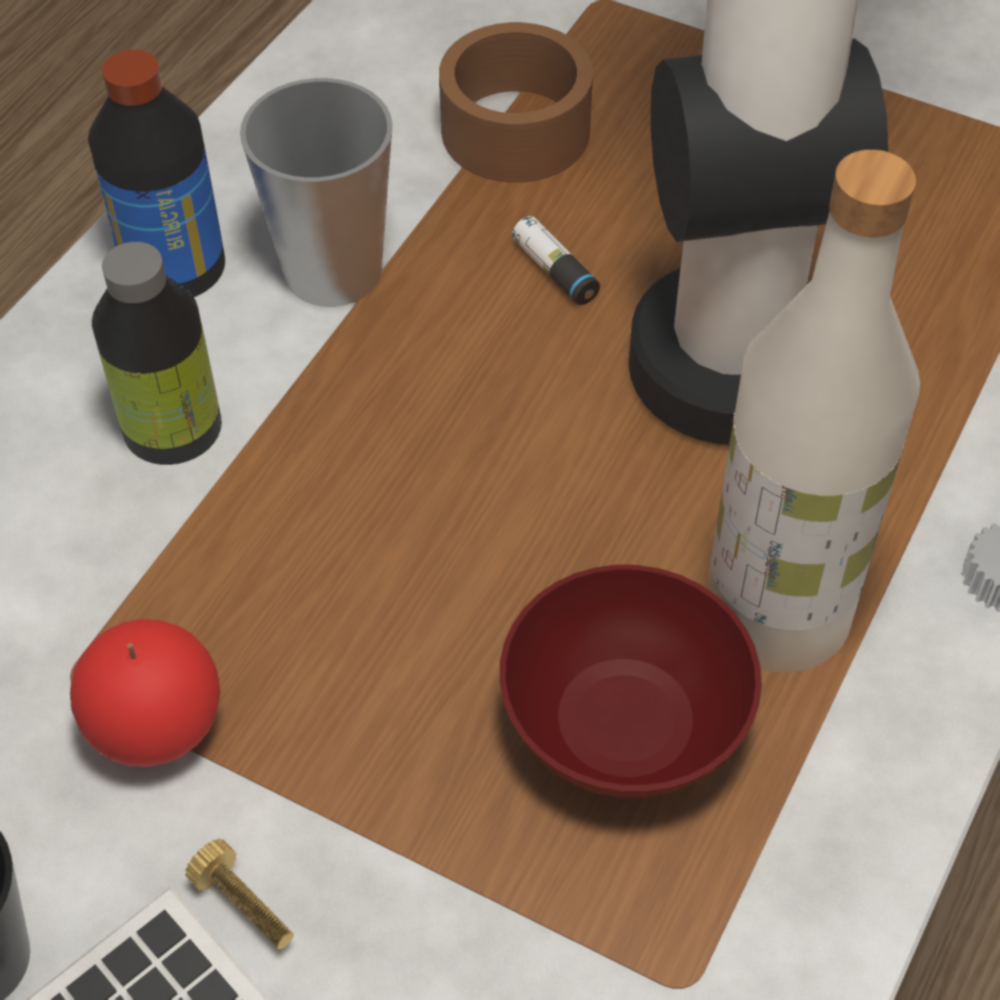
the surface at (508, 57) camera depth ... 111.9cm
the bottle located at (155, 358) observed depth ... 89.3cm
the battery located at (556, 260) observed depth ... 102.7cm
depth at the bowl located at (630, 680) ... 87.3cm
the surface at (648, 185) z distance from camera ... 108.9cm
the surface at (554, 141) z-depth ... 107.2cm
